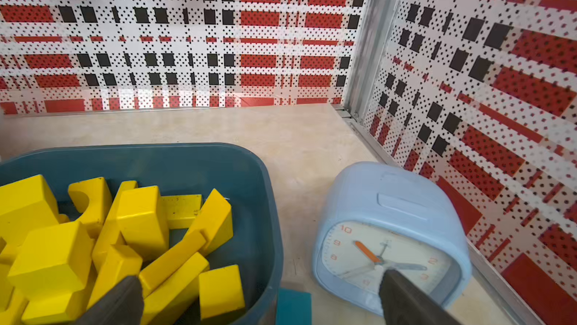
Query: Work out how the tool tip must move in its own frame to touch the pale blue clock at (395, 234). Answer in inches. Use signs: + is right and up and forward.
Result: [+3.4, -1.1, +2.3]
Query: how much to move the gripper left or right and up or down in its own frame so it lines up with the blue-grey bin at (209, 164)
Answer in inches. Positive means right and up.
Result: [-2.1, -1.4]
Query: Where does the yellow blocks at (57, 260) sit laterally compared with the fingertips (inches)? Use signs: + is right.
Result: -4.8
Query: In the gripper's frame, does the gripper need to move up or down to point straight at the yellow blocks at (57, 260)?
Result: down
